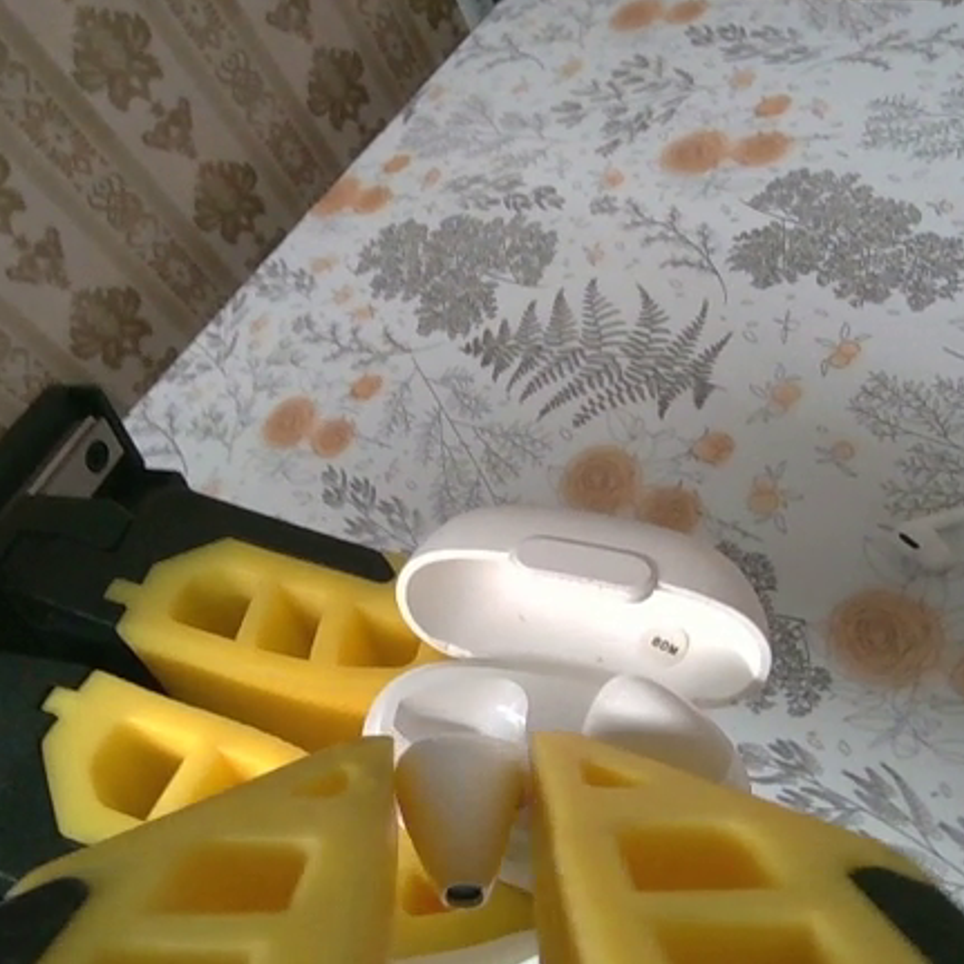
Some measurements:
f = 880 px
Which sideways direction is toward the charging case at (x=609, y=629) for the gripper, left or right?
right
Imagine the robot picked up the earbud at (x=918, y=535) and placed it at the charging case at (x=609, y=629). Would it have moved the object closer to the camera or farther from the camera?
closer
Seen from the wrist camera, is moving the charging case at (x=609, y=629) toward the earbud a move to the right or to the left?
right
